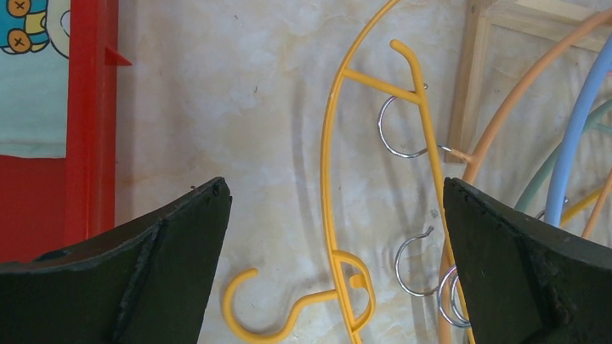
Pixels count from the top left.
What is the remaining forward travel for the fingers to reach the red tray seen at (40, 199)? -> about 5.3 cm
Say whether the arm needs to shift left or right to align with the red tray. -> left
